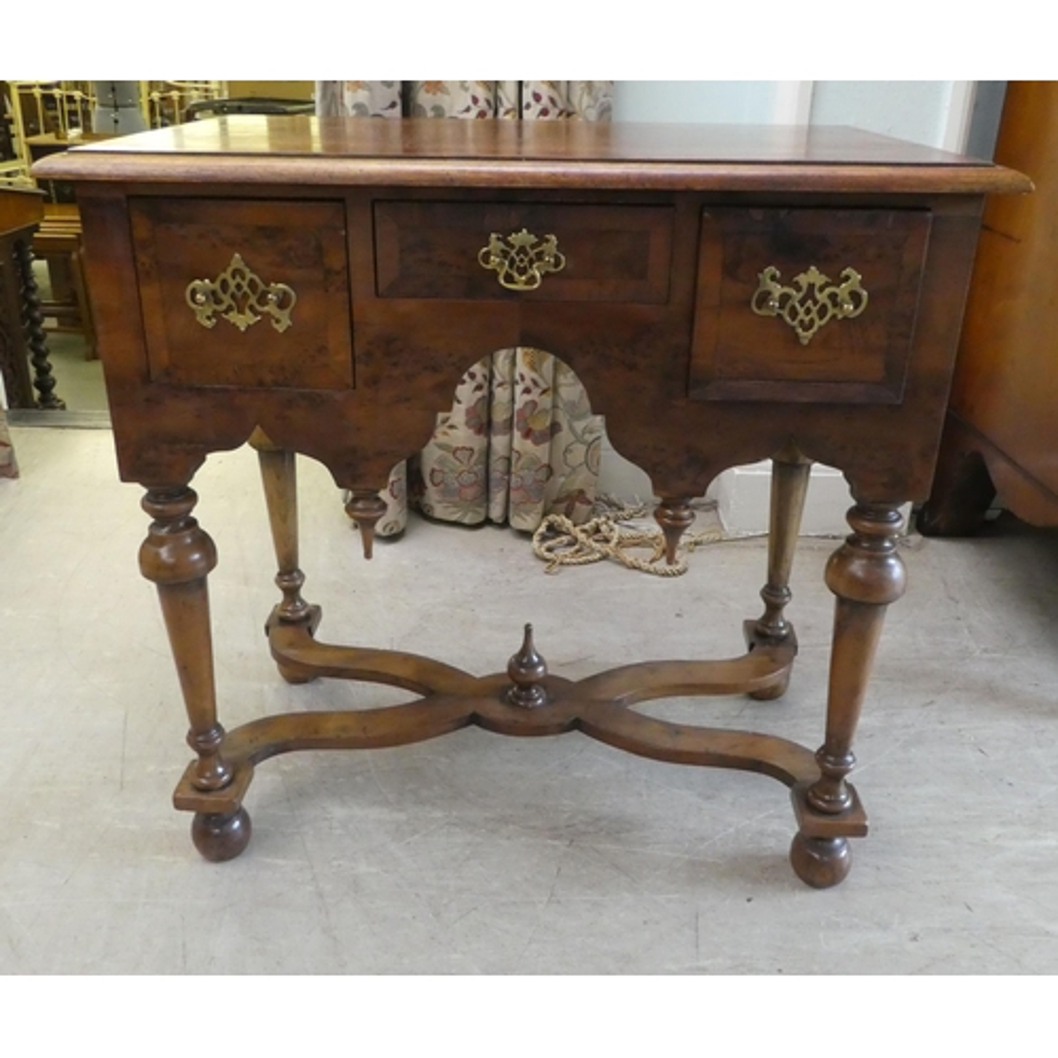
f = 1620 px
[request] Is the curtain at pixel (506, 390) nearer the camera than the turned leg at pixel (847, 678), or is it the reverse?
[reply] the turned leg
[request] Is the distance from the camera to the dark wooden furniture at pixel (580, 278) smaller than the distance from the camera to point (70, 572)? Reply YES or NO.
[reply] YES
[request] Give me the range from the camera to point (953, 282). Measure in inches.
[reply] 54.2 in
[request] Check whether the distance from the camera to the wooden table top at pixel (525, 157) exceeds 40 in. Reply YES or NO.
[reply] YES
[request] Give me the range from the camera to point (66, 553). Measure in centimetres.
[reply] 214.9 cm
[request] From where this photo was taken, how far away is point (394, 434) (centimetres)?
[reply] 143.6 cm
